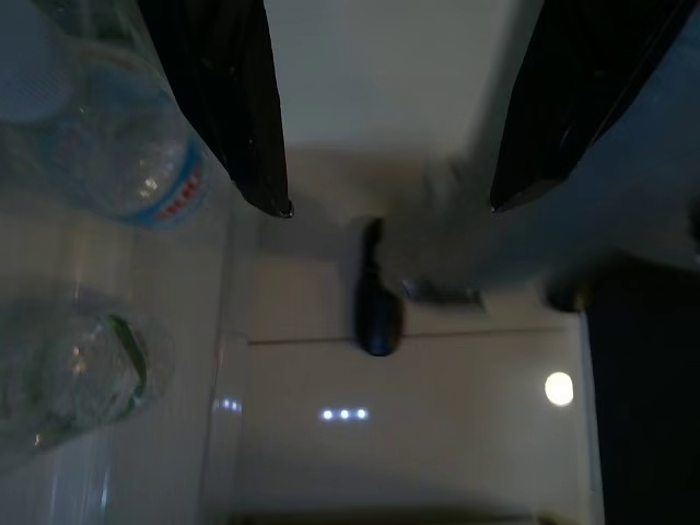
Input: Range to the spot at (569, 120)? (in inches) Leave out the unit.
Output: 3.0
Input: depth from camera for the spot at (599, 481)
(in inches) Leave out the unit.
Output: 24.8
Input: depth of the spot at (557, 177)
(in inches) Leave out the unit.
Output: 3.5
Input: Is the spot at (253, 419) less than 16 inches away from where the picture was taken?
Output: no
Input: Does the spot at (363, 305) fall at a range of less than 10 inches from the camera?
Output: no
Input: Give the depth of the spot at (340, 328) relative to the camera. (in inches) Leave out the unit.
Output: 24.4
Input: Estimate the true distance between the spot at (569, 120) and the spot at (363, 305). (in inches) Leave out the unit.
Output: 22.1
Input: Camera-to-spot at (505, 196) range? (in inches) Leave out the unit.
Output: 4.3
